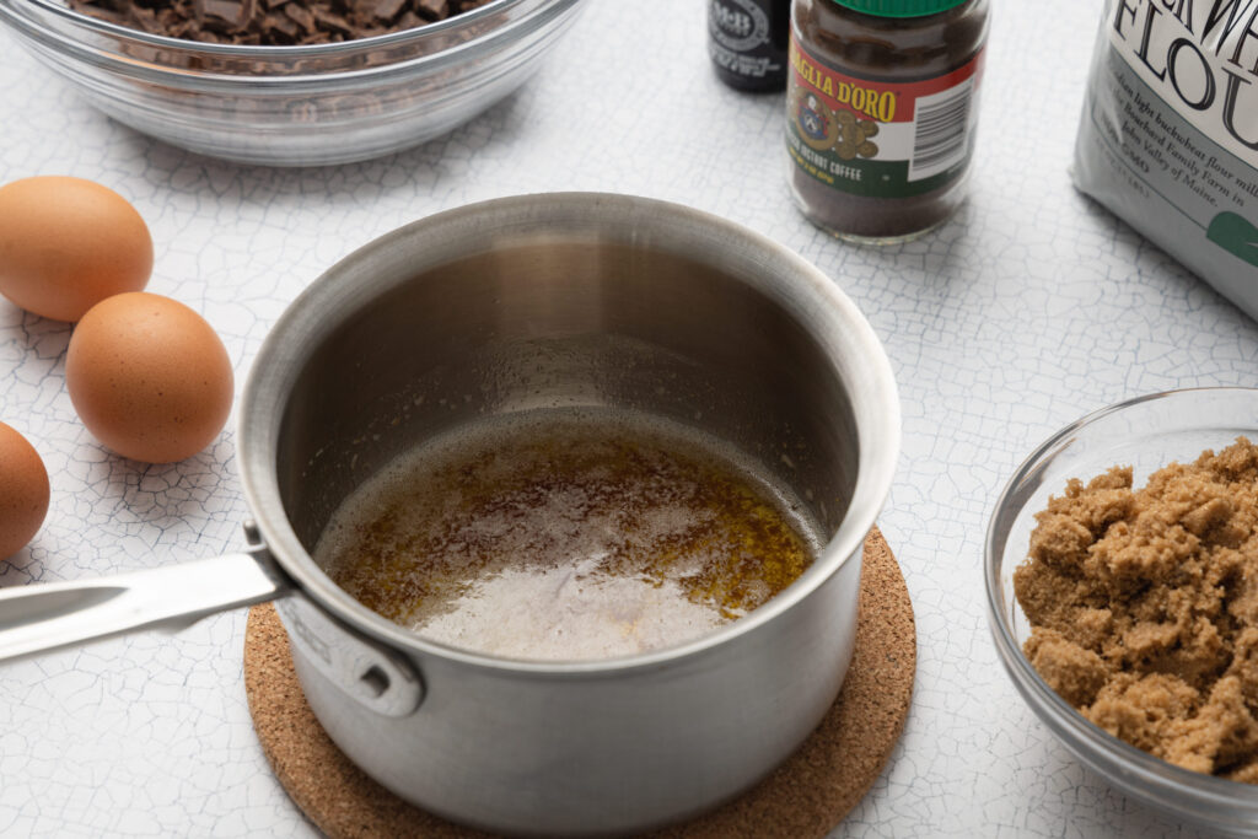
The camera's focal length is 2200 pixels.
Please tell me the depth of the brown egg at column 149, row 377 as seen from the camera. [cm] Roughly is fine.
Roughly 59 cm from the viewpoint.
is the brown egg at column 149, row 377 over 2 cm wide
yes
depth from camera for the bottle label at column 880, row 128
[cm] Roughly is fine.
65 cm.
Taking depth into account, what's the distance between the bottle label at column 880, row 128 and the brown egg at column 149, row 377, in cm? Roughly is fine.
The distance is about 22 cm.
